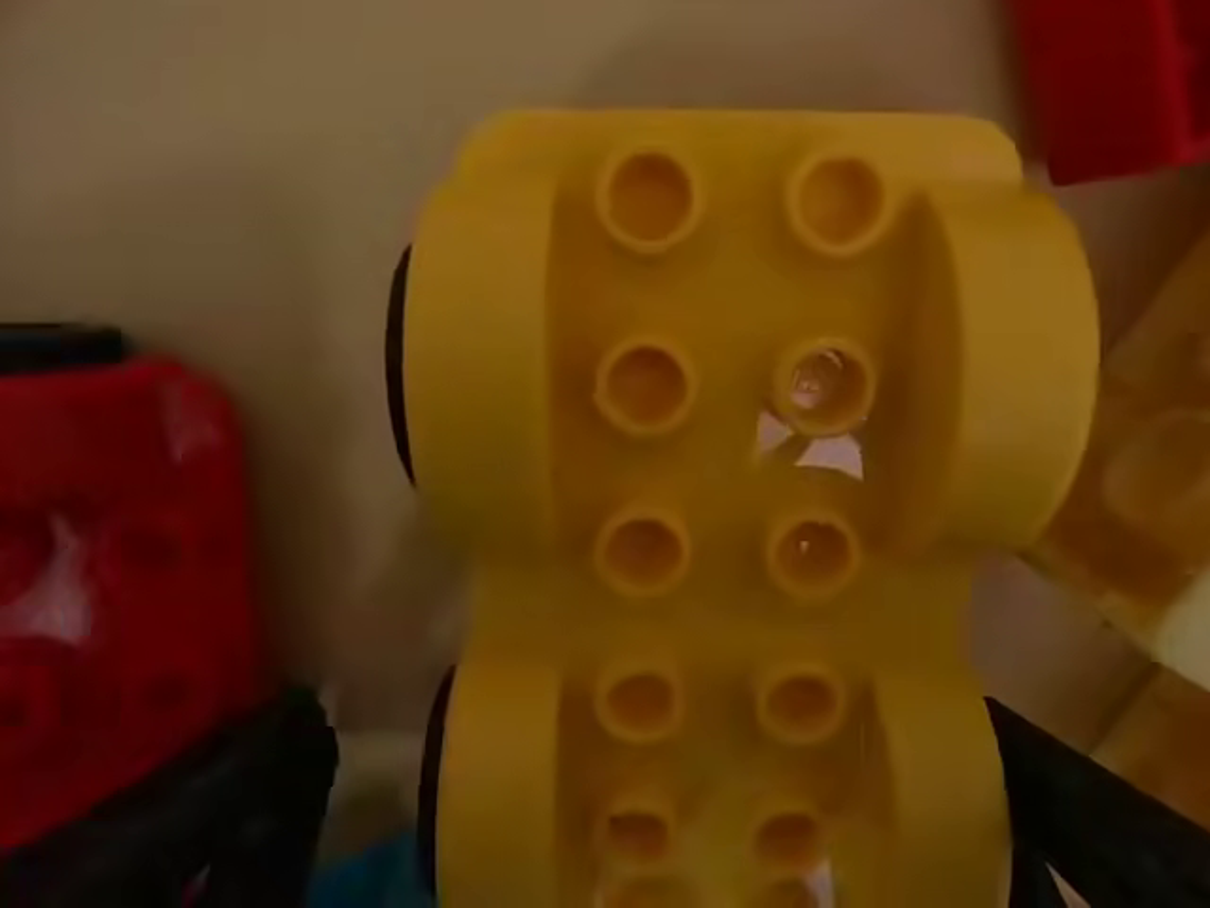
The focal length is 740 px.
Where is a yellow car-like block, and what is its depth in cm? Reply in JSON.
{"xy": [728, 473], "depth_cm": 7.0}
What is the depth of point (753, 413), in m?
0.069
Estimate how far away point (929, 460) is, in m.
0.065
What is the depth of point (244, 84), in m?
0.086
